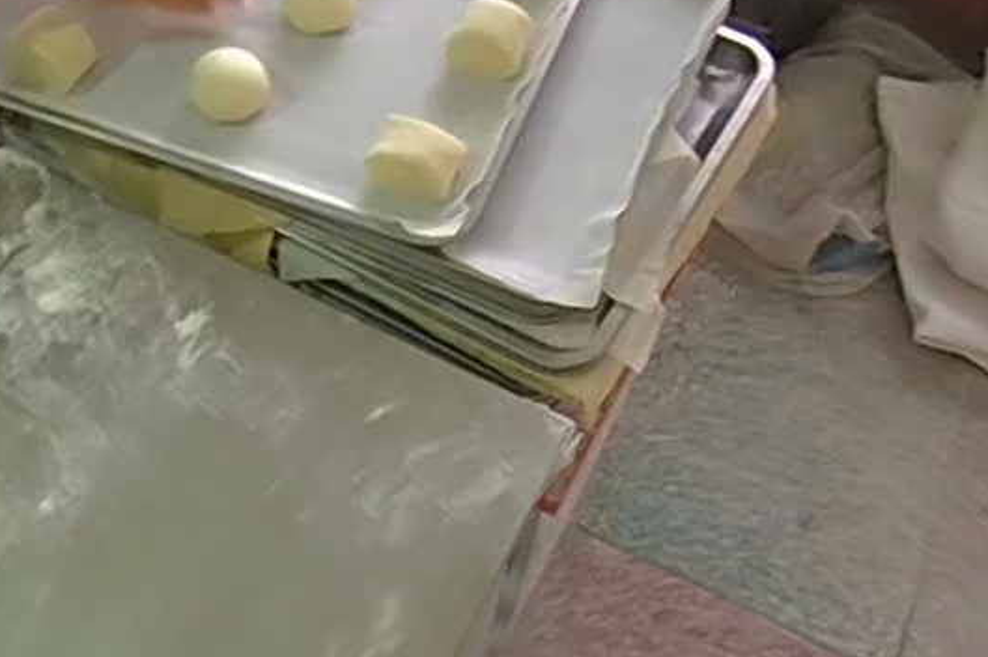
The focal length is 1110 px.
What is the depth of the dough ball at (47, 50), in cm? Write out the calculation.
Endpoints: (78, 19), (23, 86)
Actual size ≈ 6.9 cm
Size in the image = √((78 − 23)² + (86 − 19)²) = 87 px
Depth = focal length × actual size ÷ size in the image = 1110 × 6.9 ÷ 87 = 88.0 cm
